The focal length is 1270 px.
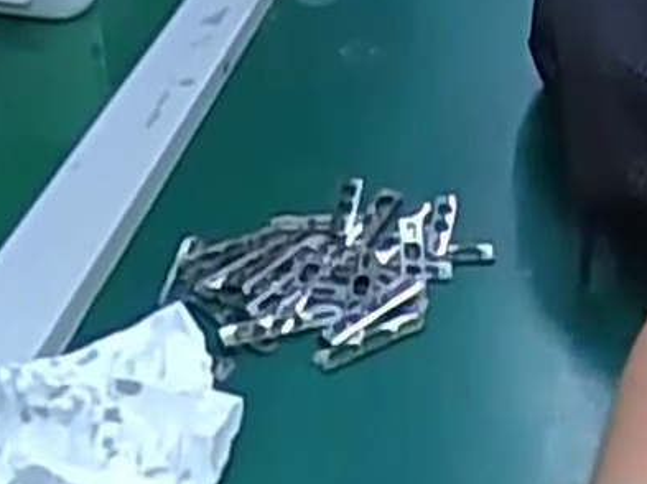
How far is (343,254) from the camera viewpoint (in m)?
0.477

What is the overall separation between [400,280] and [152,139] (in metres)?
0.158

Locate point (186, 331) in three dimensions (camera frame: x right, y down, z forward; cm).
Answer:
(-4.6, 3.0, 43.3)

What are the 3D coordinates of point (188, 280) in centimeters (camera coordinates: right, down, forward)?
(-5.0, 1.4, 47.4)

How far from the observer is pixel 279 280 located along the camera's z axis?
18.41 inches

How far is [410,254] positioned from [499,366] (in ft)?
0.199

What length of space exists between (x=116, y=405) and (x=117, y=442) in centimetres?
1.1

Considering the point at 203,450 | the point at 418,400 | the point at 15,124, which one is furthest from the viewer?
the point at 15,124

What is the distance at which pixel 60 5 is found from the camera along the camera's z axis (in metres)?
0.684

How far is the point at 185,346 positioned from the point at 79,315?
0.309ft

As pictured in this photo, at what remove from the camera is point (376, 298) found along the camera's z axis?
45.4cm

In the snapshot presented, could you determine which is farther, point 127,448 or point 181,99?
point 181,99

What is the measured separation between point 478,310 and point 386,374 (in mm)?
48

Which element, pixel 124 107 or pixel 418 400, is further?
pixel 124 107

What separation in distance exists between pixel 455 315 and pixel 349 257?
48mm

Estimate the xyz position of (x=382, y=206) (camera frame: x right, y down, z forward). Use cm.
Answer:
(2.3, -1.4, 50.1)

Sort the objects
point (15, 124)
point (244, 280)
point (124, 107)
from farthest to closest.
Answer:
1. point (15, 124)
2. point (124, 107)
3. point (244, 280)

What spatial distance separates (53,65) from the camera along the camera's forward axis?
0.673 m

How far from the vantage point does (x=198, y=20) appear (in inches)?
25.96

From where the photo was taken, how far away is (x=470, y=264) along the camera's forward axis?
0.475m

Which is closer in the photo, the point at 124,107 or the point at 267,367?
the point at 267,367

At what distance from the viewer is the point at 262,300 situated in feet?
1.503

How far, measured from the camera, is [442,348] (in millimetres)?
441
